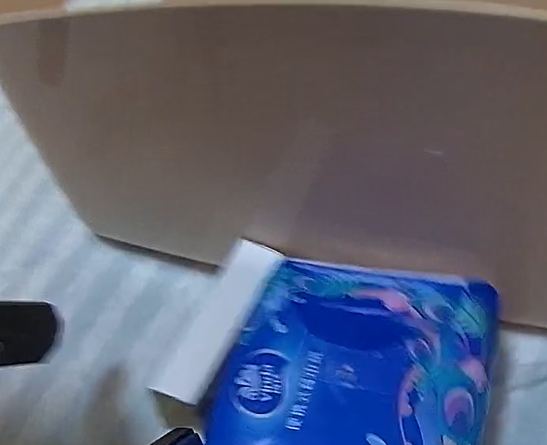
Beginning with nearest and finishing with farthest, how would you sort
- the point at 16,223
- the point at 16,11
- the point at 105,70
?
the point at 105,70
the point at 16,11
the point at 16,223

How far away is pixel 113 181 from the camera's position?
0.678 feet

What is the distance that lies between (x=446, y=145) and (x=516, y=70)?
0.027m

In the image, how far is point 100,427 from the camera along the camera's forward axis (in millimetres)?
192

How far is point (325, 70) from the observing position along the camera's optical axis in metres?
0.130

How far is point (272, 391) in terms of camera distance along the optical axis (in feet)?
0.480

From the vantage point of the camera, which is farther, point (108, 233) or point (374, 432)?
point (108, 233)

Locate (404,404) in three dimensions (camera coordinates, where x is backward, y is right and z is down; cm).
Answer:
(-13.6, 3.1, 4.4)

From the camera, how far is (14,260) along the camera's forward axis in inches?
10.31

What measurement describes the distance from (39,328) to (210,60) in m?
0.094

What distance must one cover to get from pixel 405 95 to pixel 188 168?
77 millimetres

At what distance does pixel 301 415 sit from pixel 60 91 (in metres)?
0.123

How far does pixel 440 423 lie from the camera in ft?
0.434

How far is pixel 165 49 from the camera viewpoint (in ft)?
0.473

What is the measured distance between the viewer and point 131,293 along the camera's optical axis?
23.3 centimetres

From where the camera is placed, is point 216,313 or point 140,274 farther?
point 140,274

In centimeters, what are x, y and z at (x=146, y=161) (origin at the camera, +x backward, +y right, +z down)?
(-18.6, -4.1, -2.0)

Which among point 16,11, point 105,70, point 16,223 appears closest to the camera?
point 105,70

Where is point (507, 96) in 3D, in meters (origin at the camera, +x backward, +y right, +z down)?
(-0.116, 0.048, -0.028)

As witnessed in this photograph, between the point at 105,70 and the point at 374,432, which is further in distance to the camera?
the point at 105,70

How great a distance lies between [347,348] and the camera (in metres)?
0.151

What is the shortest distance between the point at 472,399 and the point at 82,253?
181 millimetres

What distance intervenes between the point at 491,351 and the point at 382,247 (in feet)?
0.143
